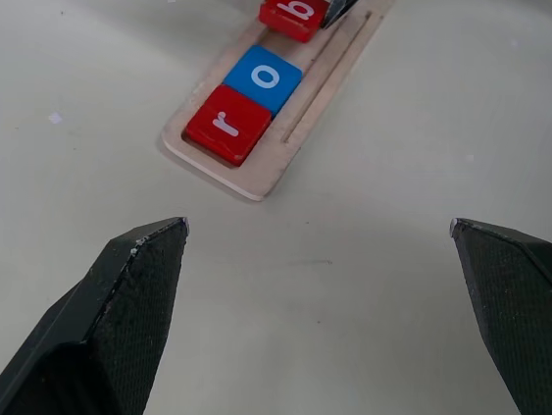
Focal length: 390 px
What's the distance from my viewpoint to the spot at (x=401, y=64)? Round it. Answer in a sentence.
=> The spot at (x=401, y=64) sits 21 cm from the camera.
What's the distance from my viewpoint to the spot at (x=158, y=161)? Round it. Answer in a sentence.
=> The spot at (x=158, y=161) sits 18 cm from the camera.
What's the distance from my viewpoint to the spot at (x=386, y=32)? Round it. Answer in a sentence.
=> The spot at (x=386, y=32) sits 21 cm from the camera.
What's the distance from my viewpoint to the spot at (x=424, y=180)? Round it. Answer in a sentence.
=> The spot at (x=424, y=180) sits 19 cm from the camera.
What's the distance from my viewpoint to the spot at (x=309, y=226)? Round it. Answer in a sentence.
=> The spot at (x=309, y=226) sits 17 cm from the camera.
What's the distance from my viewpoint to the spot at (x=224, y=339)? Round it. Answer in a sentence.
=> The spot at (x=224, y=339) sits 15 cm from the camera.
